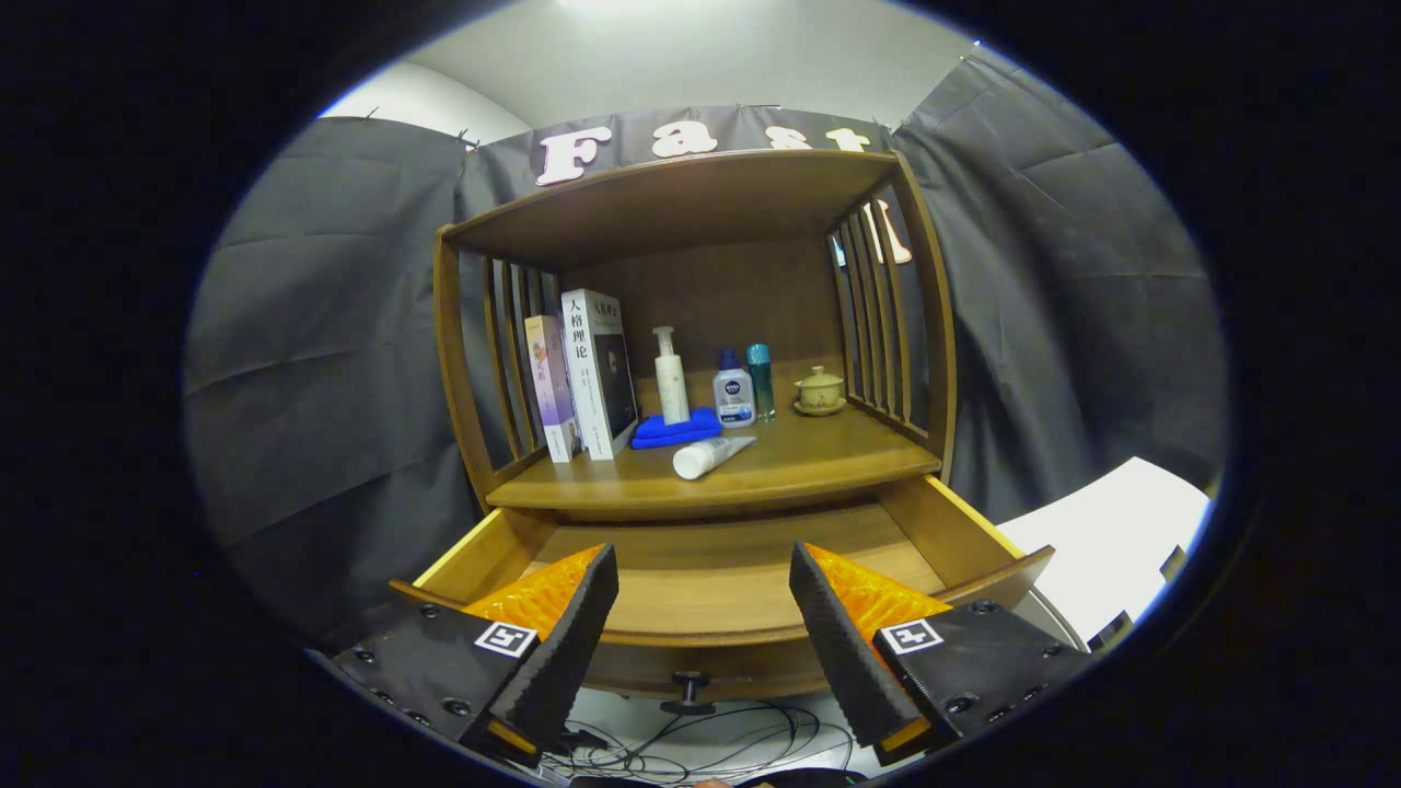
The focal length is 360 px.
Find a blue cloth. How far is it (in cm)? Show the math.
Location: (653, 433)
Edges: (633, 435), (718, 421)
Size in the image = √((718 - 633)² + (435 - 421)²) = 86 px
Actual size ≈ 12.8 cm
Distance from the camera = focal length × actual size / size in the image = 360 × 12.8 / 86 = 53.6 cm
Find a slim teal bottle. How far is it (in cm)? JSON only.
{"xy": [756, 354], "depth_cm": 56.1}
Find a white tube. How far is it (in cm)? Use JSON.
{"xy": [707, 452], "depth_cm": 38.2}
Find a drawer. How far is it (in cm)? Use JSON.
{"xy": [703, 616], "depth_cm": 29.7}
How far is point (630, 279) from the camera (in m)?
0.644
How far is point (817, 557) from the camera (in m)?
0.127
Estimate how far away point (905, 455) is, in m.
0.352
